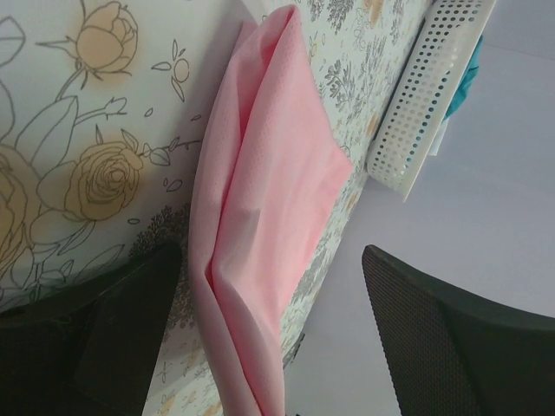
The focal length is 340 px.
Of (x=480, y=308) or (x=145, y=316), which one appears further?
(x=145, y=316)

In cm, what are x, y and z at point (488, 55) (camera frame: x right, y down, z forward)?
(44.1, -31.4, 67.9)

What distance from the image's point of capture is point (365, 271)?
0.476 ft

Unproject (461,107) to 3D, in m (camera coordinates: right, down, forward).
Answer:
(0.397, -0.215, 0.700)

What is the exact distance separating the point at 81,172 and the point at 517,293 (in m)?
0.824

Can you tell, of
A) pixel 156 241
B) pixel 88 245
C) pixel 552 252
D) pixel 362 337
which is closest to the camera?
pixel 88 245

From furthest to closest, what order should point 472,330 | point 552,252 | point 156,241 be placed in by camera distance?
point 552,252 → point 156,241 → point 472,330

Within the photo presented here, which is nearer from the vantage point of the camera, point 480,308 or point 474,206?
point 480,308

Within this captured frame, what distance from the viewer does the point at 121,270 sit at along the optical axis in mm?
109

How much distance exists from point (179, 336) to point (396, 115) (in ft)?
1.596

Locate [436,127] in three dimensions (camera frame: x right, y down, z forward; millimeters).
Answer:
(252, -126, 512)

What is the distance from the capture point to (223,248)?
0.442 feet

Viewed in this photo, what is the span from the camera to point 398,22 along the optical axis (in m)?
0.380

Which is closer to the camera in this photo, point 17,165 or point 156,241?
point 17,165

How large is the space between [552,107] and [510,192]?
17.6 centimetres

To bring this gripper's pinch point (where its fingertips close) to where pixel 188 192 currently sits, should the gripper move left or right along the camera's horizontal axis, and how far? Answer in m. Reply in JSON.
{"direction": "left", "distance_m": 0.034}

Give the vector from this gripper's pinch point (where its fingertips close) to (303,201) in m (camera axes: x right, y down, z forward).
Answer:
(0.027, -0.025, 0.110)

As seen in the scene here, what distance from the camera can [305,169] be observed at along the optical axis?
0.230m

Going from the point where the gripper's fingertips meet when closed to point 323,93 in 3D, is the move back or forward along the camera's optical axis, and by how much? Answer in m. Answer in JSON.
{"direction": "forward", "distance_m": 0.101}

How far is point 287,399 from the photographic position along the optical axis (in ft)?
2.869

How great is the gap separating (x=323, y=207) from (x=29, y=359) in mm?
270

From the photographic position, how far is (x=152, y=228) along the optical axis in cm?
13.3

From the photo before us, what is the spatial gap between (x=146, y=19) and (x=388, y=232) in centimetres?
73.1

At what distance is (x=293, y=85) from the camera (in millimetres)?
148

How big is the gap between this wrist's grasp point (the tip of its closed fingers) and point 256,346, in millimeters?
39

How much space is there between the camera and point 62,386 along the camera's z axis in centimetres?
7.0

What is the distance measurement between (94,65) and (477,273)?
797 mm
